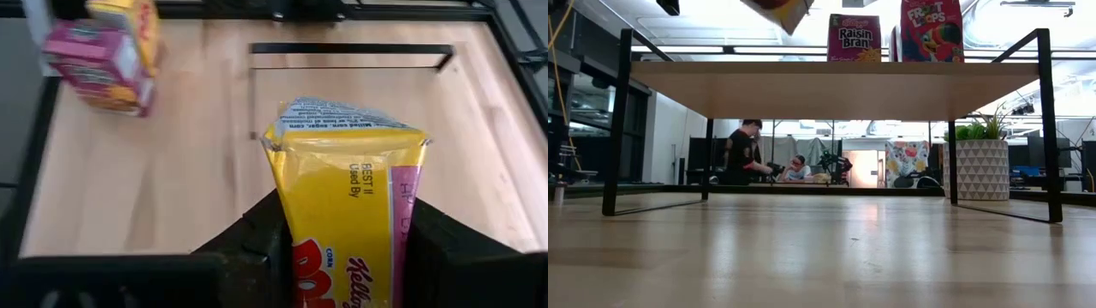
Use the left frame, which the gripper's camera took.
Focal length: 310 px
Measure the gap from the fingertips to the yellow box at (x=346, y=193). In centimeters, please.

3.9 centimeters

